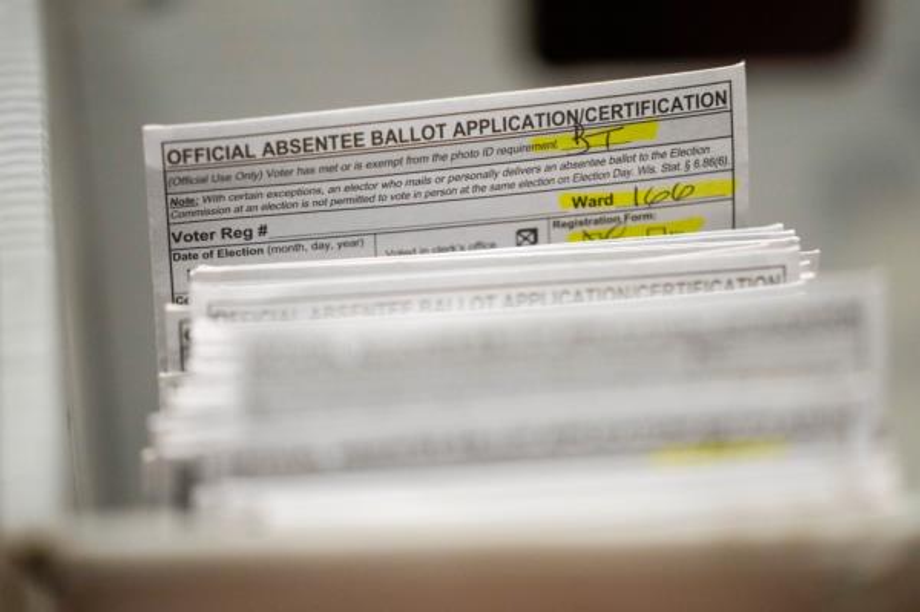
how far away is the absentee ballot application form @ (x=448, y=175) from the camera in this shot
Looks like 0.324 meters.
